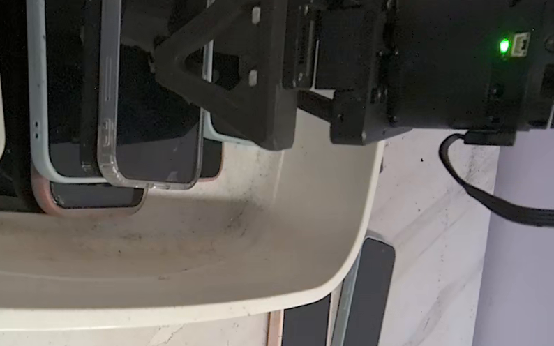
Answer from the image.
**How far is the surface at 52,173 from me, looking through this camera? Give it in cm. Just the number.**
20

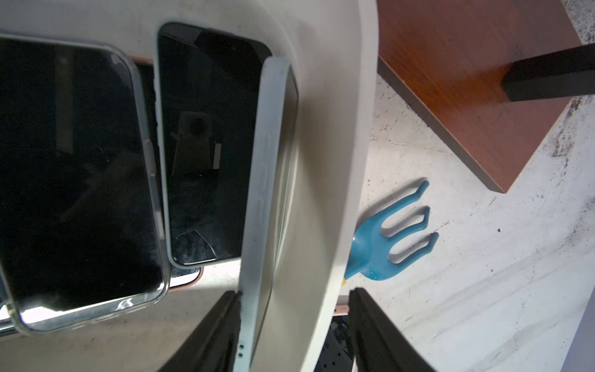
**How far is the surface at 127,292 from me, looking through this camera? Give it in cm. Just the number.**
14

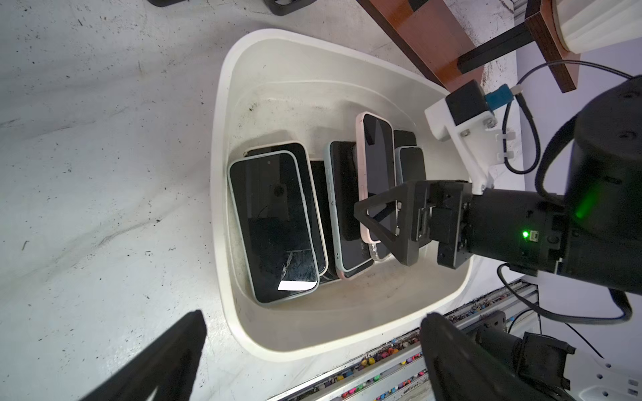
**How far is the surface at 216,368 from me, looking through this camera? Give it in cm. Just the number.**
24

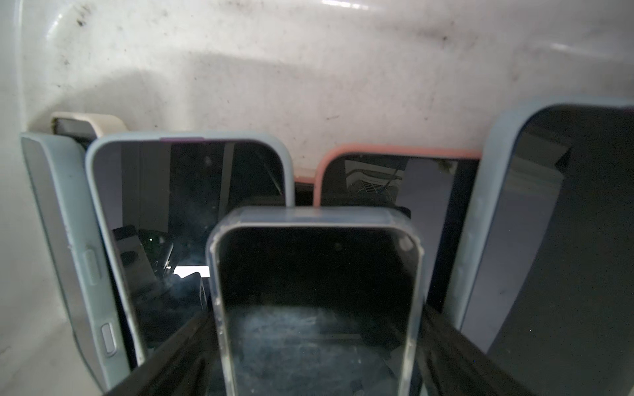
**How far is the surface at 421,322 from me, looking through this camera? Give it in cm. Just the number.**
8

